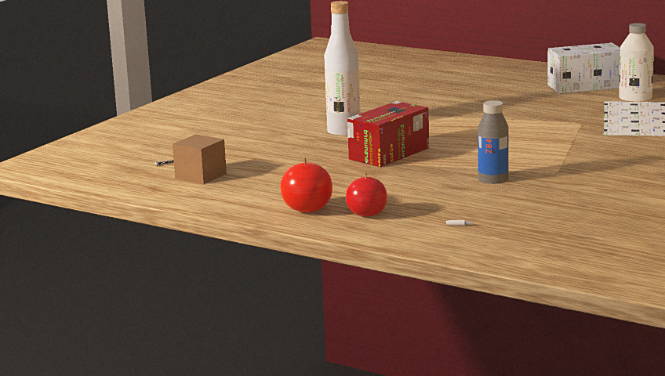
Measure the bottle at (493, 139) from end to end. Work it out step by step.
True size ≈ 13.2 cm
Edges: (493, 100), (493, 183)
Size in pixels = 183 - 100 = 83 px
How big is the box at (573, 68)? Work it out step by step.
True size ≈ 13.6 cm
Edges: (547, 71), (619, 65)
Size in pixels = √((619 - 547)² + (71 - 65)²) = 72 px
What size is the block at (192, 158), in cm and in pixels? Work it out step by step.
True size ≈ 8.3 cm
Edges: (174, 160), (225, 157)
Size in pixels = √((225 - 174)² + (160 - 157)²) = 51 px
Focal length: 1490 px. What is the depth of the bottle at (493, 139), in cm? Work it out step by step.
Distance from the camera = focal length · true size / size in pixels = 1490 · 13.2 / 83 = 237.0 cm
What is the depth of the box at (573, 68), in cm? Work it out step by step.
Distance from the camera = focal length · true size / size in pixels = 1490 · 13.6 / 72 = 281.4 cm
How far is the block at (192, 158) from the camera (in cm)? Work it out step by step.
Distance from the camera = focal length · true size / size in pixels = 1490 · 8.3 / 51 = 242.5 cm
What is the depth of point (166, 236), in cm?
446.9
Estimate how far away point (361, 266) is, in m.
2.120
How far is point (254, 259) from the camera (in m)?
4.263
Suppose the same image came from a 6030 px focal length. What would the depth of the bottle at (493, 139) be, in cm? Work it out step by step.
Distance from the camera = focal length · true size / size in pixels = 6030 · 13.2 / 83 = 959.0 cm
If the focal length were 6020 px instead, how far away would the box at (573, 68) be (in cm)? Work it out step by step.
Distance from the camera = focal length · true size / size in pixels = 6020 · 13.6 / 72 = 1137.1 cm
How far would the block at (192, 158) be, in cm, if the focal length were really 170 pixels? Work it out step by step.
Distance from the camera = focal length · true size / size in pixels = 170 · 8.3 / 51 = 27.7 cm
